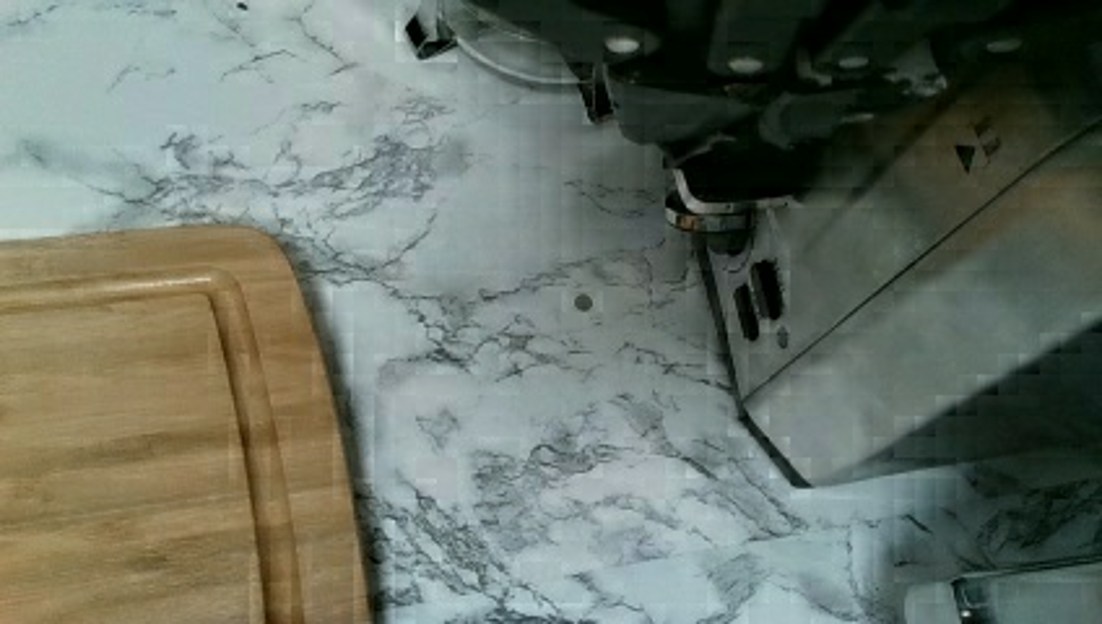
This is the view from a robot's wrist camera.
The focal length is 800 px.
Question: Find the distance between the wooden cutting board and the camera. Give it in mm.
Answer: 222

